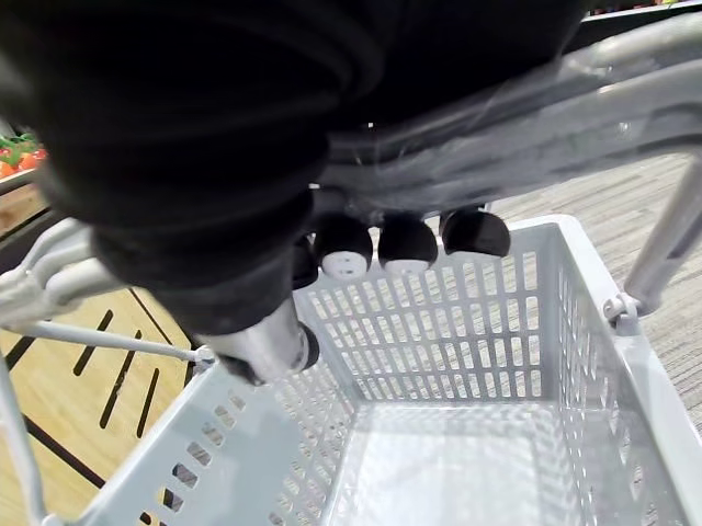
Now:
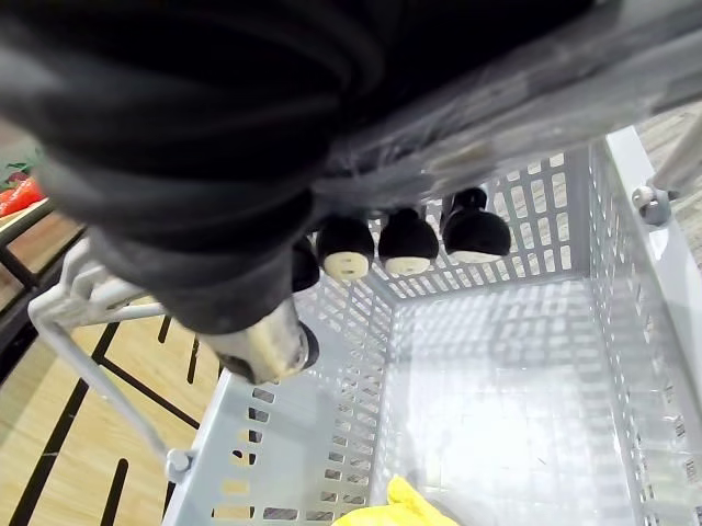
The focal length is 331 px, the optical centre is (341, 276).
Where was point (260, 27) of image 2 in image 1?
on the gripper
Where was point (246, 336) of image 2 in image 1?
on the gripper
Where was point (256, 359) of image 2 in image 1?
on the gripper
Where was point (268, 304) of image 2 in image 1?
on the gripper
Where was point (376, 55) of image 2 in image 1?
on the gripper
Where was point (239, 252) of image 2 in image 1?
on the gripper
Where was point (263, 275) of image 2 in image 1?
on the gripper
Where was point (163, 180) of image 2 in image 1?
on the gripper
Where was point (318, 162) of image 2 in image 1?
on the gripper
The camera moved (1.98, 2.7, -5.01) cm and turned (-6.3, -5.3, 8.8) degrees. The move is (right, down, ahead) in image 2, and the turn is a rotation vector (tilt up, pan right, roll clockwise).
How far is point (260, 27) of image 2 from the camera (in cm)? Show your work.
Match in image 1: it moves with the camera, so can't triangulate
Estimated depth ≈ 4.3 cm
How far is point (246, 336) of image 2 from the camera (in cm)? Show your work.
Match in image 1: it moves with the camera, so can't triangulate
Estimated depth ≈ 7.9 cm
